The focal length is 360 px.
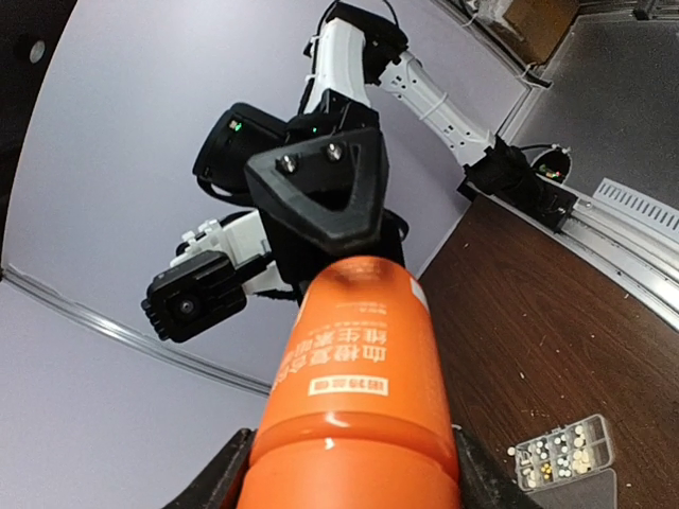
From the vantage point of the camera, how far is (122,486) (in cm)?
48.8

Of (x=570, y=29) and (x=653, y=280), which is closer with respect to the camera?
(x=653, y=280)

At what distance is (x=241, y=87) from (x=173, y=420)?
722mm

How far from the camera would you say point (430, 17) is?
1.936 ft

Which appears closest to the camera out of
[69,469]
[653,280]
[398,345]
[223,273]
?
[398,345]

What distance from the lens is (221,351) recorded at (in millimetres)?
876

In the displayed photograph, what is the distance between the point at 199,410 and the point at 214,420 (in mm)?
43

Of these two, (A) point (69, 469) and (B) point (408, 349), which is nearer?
(B) point (408, 349)

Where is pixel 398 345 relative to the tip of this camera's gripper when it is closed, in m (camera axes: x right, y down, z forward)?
(0.012, -0.031, 0.001)

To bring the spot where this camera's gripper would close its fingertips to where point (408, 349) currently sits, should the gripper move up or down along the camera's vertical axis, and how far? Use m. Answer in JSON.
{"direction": "up", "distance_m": 0.030}

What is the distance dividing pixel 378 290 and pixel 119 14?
75.4 centimetres

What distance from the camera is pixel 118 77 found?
53.3 cm

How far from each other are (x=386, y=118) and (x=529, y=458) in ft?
2.107

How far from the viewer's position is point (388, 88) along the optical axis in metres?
0.476

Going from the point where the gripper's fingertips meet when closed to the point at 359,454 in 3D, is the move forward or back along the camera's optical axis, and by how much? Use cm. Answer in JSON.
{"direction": "back", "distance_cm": 3.0}

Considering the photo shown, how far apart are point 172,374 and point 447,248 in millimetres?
731

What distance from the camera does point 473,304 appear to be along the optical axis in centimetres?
60.6

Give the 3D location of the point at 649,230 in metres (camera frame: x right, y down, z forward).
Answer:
(0.392, -0.045, 0.351)

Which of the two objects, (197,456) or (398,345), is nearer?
(398,345)

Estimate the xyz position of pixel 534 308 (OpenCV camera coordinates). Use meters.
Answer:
(0.279, 0.065, 0.487)

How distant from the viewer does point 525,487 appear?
35.7cm

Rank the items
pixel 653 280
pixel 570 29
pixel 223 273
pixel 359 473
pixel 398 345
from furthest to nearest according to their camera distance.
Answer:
1. pixel 570 29
2. pixel 653 280
3. pixel 223 273
4. pixel 398 345
5. pixel 359 473

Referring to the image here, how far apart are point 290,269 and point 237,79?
1.849 ft

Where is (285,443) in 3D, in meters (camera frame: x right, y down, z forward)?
(-0.014, 0.038, 0.069)

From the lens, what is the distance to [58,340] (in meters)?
0.644

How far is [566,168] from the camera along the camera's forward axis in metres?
0.522

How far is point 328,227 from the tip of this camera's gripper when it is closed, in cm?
6.9
